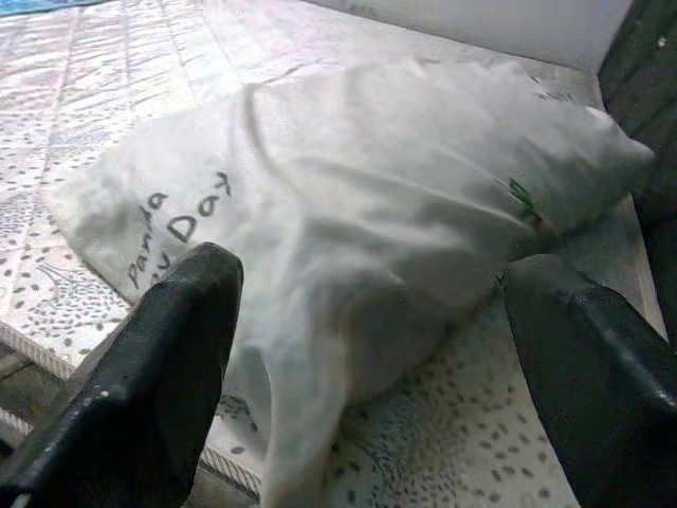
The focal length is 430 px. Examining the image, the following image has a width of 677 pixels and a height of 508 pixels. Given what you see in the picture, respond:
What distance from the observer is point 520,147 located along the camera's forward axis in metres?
0.405

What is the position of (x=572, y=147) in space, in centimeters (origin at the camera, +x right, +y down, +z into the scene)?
(24.6, -10.8, 45.3)

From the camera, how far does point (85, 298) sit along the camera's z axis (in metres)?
0.377

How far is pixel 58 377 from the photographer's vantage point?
32.2 cm

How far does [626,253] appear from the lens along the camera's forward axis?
21.76 inches

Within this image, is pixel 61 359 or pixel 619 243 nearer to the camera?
pixel 61 359

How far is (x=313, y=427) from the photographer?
23.1 cm

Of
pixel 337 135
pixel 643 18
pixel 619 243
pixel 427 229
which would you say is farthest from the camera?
pixel 643 18

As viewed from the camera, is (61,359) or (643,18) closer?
(61,359)

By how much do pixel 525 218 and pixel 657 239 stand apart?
0.297 metres

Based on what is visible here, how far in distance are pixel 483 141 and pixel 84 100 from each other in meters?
0.611

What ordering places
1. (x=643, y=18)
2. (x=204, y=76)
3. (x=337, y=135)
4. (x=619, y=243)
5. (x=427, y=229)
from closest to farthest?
(x=427, y=229) → (x=337, y=135) → (x=619, y=243) → (x=204, y=76) → (x=643, y=18)

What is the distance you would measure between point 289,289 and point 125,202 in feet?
0.642

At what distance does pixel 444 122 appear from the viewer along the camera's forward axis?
38.4 centimetres

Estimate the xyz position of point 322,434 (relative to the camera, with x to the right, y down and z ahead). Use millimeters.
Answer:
(-9, 99, 232)

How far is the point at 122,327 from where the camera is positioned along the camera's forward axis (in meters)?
0.067

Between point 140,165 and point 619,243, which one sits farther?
point 619,243

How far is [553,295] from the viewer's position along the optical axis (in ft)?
0.263

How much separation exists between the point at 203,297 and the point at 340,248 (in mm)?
179

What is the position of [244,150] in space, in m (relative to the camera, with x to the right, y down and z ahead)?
(-0.068, -0.073, 0.317)

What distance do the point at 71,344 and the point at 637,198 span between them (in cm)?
73.5

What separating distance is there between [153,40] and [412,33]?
0.750m

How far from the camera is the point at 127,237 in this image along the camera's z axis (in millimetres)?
354
